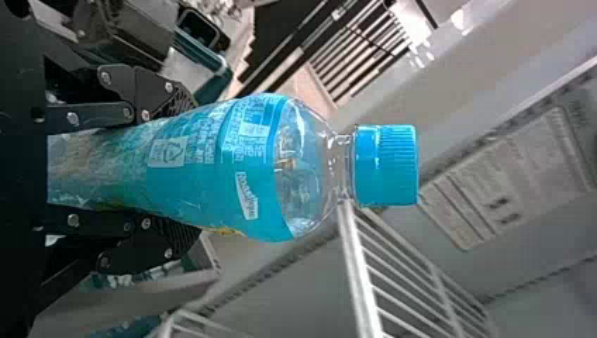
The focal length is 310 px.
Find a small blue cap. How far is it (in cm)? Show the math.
Position in the image: (386, 164)
Edge pixels: (355, 166), (417, 166)
Apparent size = 417 − 355 = 62 px
Physical size ≈ 2.5 cm
Distance = focal length × physical size / apparent size = 310 × 2.5 / 62 = 12.5 cm
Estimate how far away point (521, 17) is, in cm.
20.6
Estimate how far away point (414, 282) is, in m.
0.312
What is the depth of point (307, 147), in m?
0.113
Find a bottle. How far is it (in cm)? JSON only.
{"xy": [241, 166], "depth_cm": 10.0}
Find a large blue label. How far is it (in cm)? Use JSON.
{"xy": [210, 158], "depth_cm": 10.4}
